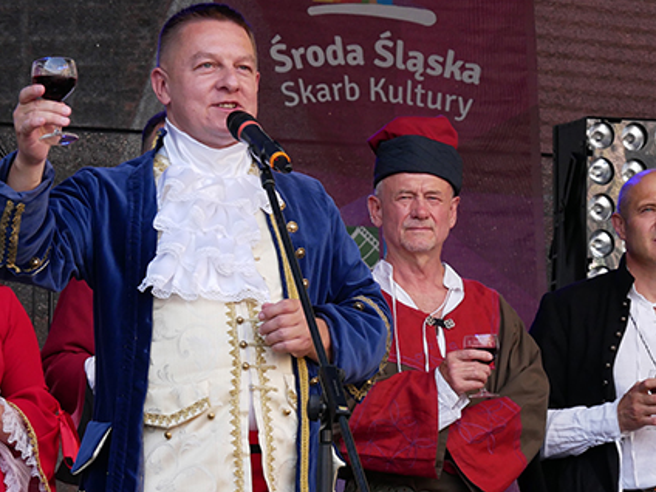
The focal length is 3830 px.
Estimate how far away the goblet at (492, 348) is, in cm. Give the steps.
Opposite edges: (480, 332), (487, 399)
Real span ~ 14.2 cm
Span in the image = sqrt((487 - 480)**2 + (399 - 332)**2) = 67 px
Depth = focal length * real span / span in the image = 3830 * 14.2 / 67 = 811.7 cm
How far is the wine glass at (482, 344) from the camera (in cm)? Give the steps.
Opposite edges: (480, 333), (485, 399)
Real span ~ 14.0 cm
Span in the image = sqrt((485 - 480)**2 + (399 - 333)**2) = 66 px
Depth = focal length * real span / span in the image = 3830 * 14.0 / 66 = 812.4 cm
